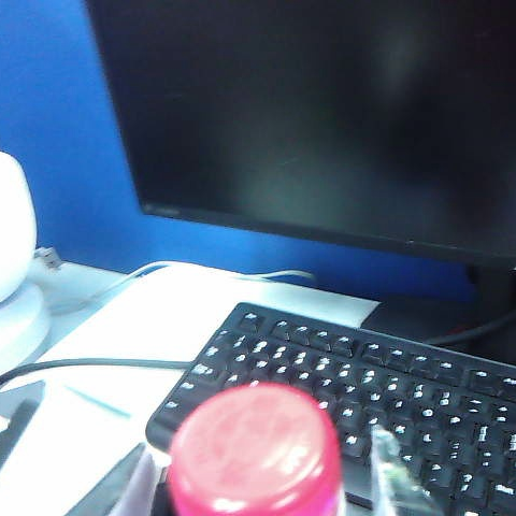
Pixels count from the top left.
Q: from the fingertips, is the keyboard seen at <473, 409> under 52 centimeters away
A: yes
Q: What is the forward (approach-axis) distance from the jaw tips to the monitor seen at <387, 128>? Tell me briefly.
A: About 22.6 centimeters, forward only.
Q: Do we move right or left to line up with the monitor seen at <387, 128>? Tell me briefly.
A: Going by the photo, right.
Q: From fingertips to the cap seen at <256, 450>, what's the distance? Tell me briefly.
A: Roughly 0.6 centimeters.
